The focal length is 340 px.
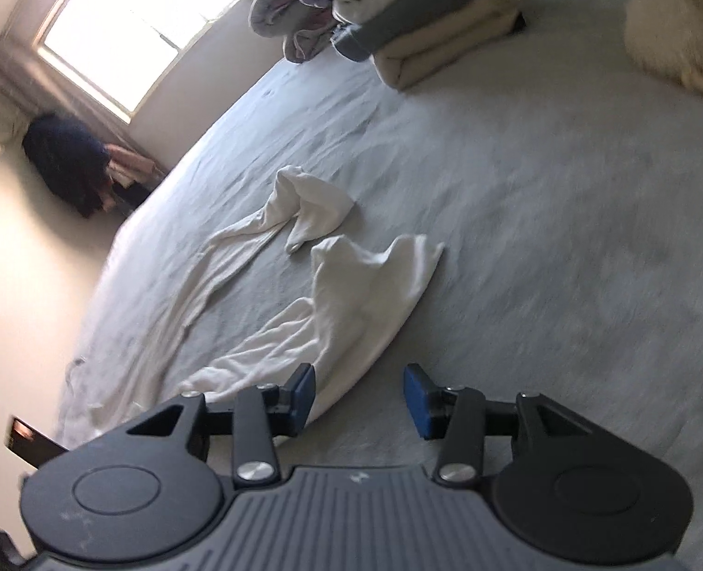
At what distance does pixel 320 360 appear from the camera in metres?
0.165

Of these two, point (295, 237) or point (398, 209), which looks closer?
point (398, 209)

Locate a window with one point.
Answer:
(136, 37)

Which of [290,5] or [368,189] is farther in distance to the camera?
[290,5]

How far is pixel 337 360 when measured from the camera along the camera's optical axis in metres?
0.165

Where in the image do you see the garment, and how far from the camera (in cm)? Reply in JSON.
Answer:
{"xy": [368, 297], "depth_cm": 17.2}

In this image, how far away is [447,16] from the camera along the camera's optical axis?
10.42 inches

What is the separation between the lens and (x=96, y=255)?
2117 millimetres

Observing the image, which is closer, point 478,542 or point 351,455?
point 478,542

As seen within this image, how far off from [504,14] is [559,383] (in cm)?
35.1

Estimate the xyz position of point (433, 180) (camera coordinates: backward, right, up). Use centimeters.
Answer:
(-22.7, 5.6, 7.2)

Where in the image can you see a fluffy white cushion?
[679,41]

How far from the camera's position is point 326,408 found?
17.6 centimetres

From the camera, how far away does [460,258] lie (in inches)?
7.04

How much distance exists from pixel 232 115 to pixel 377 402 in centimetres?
125.4

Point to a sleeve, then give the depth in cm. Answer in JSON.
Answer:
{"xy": [243, 245], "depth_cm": 37.7}

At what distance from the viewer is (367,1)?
263mm

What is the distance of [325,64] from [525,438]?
2.487 feet

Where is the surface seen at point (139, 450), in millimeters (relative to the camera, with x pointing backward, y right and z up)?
(-56, -45, -34)

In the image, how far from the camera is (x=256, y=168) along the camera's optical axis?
0.502 meters

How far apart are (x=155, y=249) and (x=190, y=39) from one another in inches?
85.42
